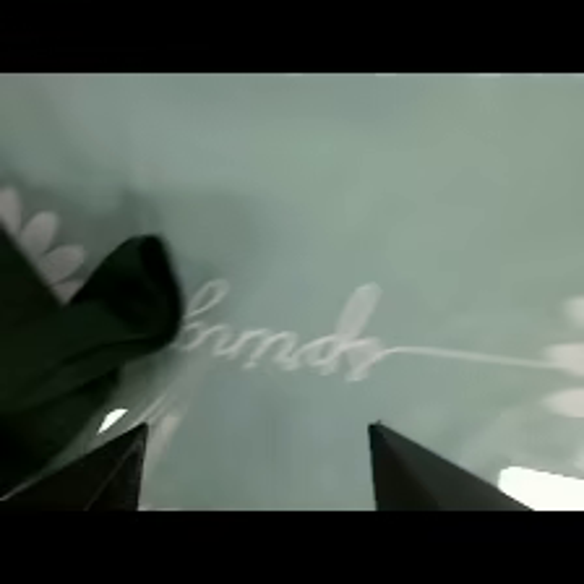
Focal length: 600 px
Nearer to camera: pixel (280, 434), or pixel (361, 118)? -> pixel (361, 118)
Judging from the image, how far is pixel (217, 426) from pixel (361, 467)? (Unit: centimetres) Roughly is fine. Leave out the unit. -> 7
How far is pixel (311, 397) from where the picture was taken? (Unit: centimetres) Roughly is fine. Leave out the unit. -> 27
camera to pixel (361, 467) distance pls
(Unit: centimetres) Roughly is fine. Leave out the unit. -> 28
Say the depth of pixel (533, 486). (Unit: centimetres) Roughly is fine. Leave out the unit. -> 26
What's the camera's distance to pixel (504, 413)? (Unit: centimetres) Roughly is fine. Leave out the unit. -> 25
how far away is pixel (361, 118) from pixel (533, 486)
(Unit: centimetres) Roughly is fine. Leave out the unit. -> 17
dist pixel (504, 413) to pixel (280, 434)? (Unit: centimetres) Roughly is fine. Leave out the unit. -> 10
